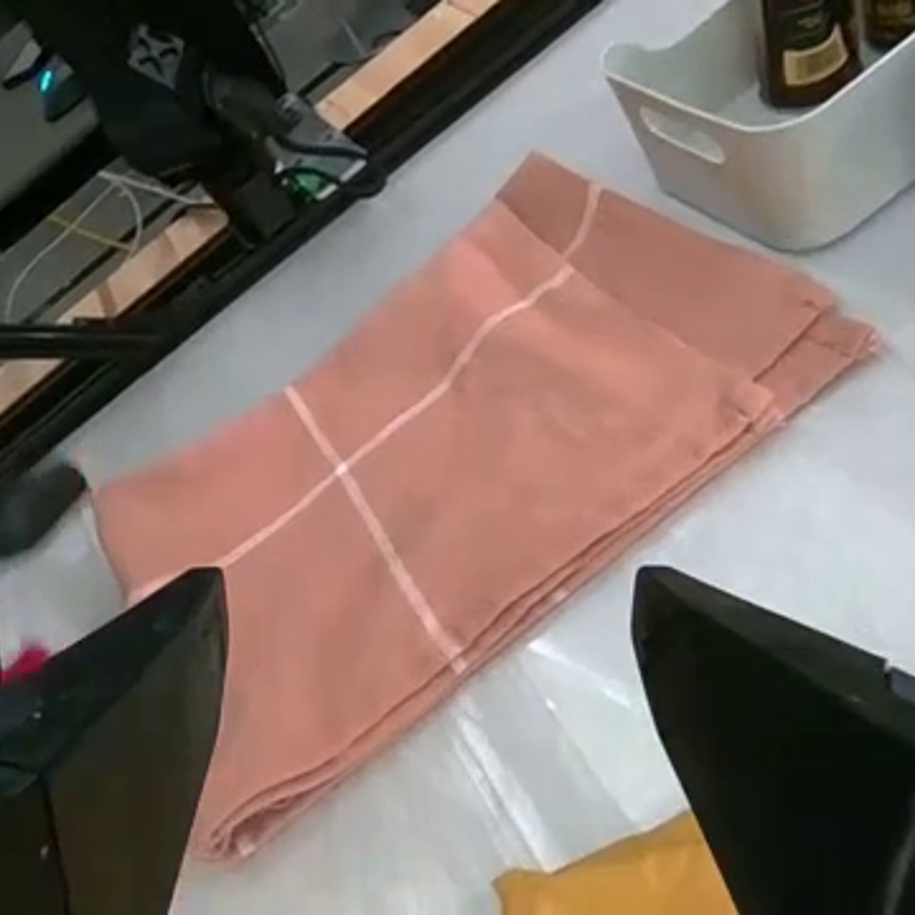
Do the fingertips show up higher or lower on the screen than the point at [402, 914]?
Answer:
Higher.
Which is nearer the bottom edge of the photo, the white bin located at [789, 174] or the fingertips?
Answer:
The fingertips.
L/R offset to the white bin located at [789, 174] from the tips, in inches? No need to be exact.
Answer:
Right: 7 inches.
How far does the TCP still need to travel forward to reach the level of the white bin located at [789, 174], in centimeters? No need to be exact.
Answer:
28 centimeters.
